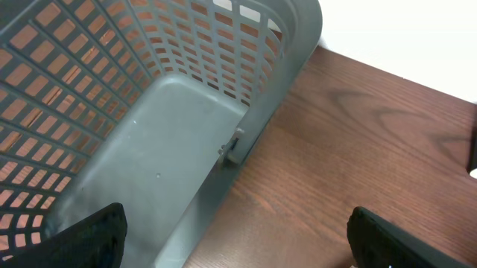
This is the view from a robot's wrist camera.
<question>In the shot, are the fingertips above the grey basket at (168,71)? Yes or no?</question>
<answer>No.</answer>
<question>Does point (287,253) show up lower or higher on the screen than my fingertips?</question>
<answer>Lower.</answer>
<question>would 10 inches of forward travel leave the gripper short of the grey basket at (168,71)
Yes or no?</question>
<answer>Yes.</answer>
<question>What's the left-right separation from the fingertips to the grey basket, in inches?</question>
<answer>5.4 to the left</answer>
